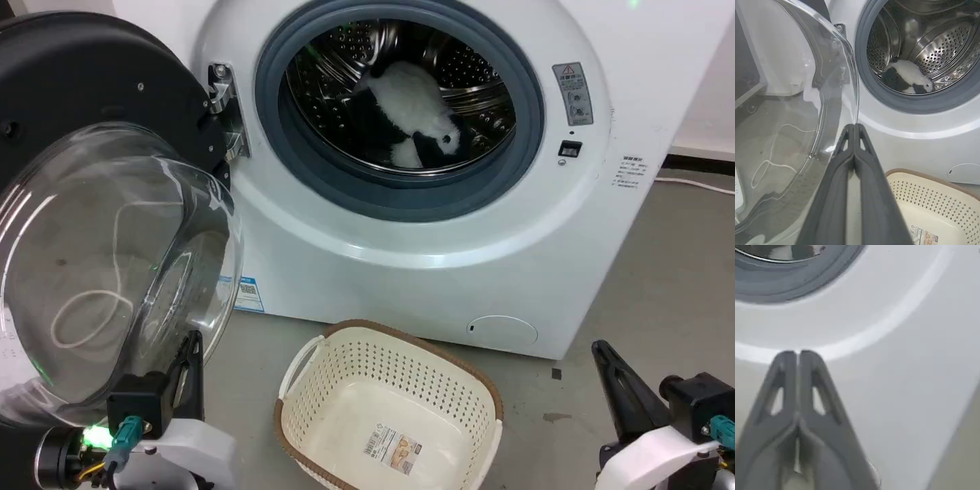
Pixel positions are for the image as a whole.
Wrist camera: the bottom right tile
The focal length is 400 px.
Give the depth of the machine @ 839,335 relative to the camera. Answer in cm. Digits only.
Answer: 45.3
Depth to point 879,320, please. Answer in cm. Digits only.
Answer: 42.3
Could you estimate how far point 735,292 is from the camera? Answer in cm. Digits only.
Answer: 46.9
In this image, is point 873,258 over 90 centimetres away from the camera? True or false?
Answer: false
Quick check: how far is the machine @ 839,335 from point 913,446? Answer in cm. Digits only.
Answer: 16.5
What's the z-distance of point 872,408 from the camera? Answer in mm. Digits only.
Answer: 485
